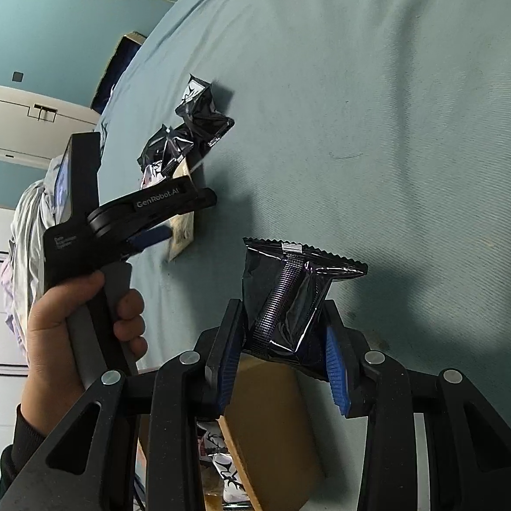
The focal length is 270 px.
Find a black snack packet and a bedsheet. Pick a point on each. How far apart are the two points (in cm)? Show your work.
Black snack packet: pixel (287, 279), depth ≈ 10.5 cm
Bedsheet: pixel (428, 105), depth ≈ 13.6 cm
Offset across the image ≈ 13.4 cm
Depth offset = 13.6 - 10.5 = 3.1 cm
Straight-line distance = √(offset across the image² + depth offset²) = √(13.4² + 3.1²) = 13.8 cm
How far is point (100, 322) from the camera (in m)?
0.15
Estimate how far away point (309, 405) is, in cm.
17.4
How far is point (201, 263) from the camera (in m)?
0.26
